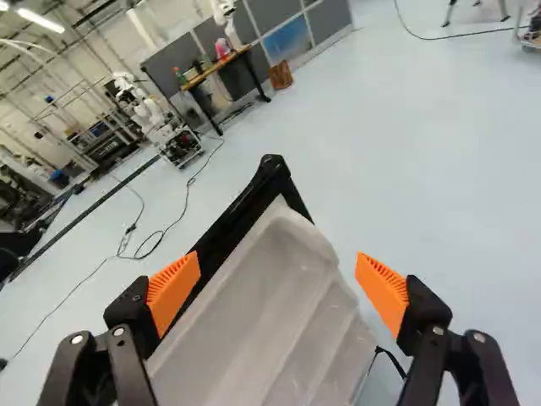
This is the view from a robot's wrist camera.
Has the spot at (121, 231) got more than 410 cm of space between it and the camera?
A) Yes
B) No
B
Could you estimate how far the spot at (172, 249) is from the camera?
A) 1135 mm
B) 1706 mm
B
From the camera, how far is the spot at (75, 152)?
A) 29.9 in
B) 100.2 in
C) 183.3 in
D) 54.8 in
C
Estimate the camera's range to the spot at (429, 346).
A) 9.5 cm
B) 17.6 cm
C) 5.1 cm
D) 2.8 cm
A
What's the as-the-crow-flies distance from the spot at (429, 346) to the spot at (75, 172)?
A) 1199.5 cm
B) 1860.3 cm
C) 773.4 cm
C
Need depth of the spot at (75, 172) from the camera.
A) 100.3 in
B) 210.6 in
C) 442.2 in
B
